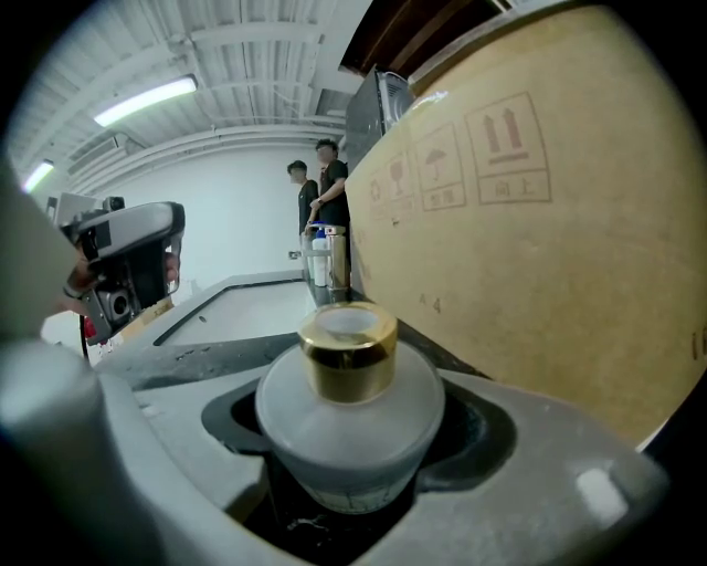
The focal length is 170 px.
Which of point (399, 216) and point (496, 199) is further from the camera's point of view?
point (399, 216)

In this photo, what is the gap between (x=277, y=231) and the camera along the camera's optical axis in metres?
2.349

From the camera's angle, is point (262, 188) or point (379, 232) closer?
point (379, 232)

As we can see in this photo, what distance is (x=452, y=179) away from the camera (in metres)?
0.112

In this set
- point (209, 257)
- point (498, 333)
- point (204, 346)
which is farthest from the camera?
point (209, 257)

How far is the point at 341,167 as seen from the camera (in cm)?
137.6

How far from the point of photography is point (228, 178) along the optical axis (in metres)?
1.899

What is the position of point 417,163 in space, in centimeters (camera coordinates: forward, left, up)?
(14.0, -6.2, 11.7)

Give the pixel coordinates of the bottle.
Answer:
[349, 409]

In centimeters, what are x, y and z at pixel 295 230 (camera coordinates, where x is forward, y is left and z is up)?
(244.9, 92.0, 78.4)

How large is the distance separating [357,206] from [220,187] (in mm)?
2823

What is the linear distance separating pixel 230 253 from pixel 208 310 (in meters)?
2.353

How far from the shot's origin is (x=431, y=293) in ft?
0.593

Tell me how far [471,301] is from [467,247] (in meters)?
0.048

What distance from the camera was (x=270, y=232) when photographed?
2.309 meters

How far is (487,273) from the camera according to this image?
0.357 feet

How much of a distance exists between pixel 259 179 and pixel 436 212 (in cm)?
287.1

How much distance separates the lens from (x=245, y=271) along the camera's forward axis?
7.454 feet
